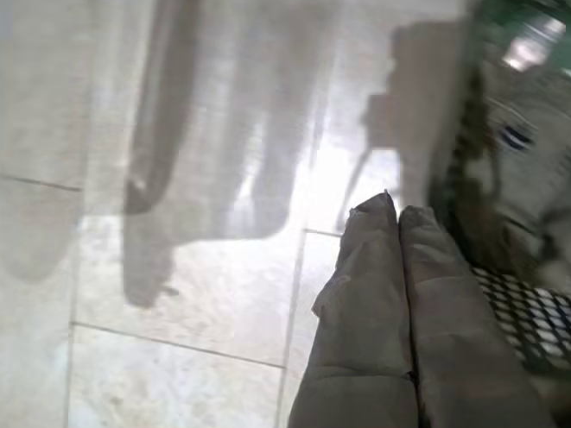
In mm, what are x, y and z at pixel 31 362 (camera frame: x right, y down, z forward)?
(-389, 231, 894)

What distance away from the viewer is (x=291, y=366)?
797 mm

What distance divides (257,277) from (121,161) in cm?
25.4

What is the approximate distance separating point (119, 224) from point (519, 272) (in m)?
0.553

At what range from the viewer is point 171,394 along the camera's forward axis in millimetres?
847

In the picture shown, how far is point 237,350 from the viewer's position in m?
0.814

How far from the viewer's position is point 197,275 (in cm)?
81.8

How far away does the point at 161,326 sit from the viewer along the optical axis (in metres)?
0.838

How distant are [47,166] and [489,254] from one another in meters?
0.631

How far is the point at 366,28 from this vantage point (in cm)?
72.9

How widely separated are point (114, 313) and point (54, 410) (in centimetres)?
19.2

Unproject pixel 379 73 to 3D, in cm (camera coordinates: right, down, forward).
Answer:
(12.3, -18.2, 73.1)

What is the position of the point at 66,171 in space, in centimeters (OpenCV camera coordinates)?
(-31.2, -6.0, 84.9)

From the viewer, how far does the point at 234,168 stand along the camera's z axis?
789mm

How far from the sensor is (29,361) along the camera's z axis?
89.5 centimetres

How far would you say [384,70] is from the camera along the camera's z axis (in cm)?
72.9

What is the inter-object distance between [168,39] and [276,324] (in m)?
0.418

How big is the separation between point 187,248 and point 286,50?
30.6cm
